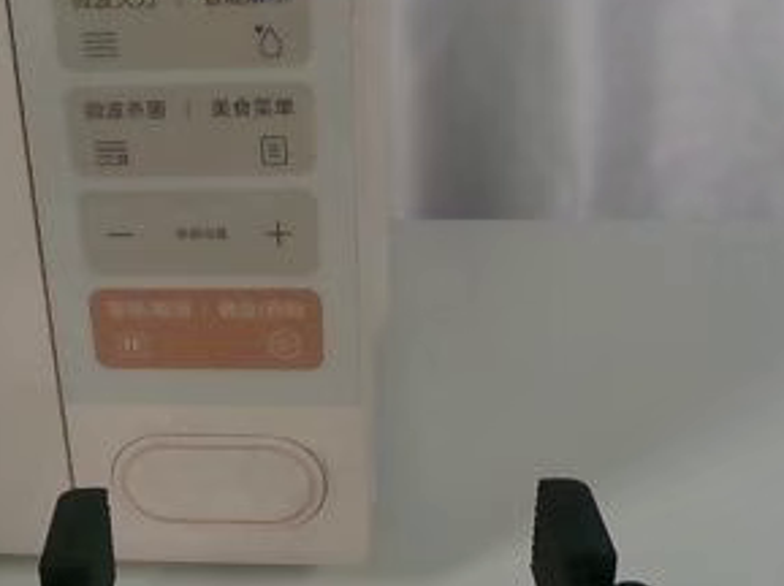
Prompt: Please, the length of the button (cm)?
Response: 5.7 centimeters.

